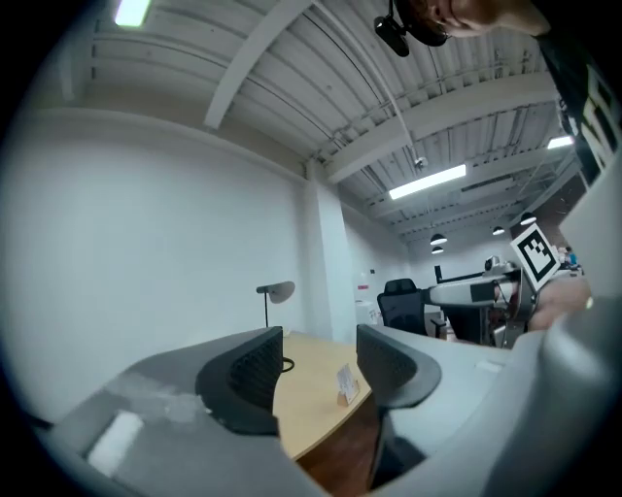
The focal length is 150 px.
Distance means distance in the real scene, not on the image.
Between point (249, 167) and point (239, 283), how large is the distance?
1.21 m

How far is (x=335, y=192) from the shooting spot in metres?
2.06

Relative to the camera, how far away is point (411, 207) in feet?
11.10

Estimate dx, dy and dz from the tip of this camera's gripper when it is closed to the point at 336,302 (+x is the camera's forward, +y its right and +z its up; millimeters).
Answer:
(1417, 219, -482)

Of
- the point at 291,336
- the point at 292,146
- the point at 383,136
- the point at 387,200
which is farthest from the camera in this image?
the point at 387,200

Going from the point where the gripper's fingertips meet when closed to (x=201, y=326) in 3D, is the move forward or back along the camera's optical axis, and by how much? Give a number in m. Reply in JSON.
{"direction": "forward", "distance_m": 0.719}

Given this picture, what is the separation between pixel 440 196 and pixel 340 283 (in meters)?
3.47

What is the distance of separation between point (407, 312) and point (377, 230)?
8.743ft

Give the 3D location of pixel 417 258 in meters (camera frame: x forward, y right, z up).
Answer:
(4.432, 3.458, -0.203)

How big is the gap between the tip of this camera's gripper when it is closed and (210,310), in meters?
1.17

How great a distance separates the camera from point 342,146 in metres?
1.72

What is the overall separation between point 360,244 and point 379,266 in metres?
0.90

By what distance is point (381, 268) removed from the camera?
3.28 meters

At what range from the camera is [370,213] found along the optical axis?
328.5cm

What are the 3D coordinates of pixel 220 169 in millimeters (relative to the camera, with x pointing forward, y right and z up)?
(1137, -900, 789)

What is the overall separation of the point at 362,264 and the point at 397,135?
2.07 m

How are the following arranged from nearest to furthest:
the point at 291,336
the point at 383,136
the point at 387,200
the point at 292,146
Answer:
1. the point at 291,336
2. the point at 383,136
3. the point at 292,146
4. the point at 387,200

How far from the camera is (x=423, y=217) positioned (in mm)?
3719

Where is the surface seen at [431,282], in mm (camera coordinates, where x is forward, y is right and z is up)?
(4058, 3820, -996)

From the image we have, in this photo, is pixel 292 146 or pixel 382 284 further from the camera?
pixel 382 284

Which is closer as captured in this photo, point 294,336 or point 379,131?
point 294,336

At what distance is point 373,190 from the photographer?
277.0 cm

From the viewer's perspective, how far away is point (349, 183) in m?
2.54

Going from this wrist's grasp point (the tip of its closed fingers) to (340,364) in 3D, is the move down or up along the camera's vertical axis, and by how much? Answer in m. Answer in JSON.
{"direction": "down", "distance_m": 0.534}

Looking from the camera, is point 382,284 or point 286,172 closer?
point 286,172

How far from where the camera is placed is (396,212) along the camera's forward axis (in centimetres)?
365.4

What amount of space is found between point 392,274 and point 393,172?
8.688ft
